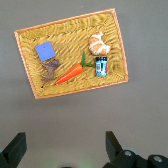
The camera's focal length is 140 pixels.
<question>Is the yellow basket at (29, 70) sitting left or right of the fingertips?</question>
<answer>Left.</answer>
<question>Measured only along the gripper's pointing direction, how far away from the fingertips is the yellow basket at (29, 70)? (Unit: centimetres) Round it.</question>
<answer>Approximately 38 cm.</answer>
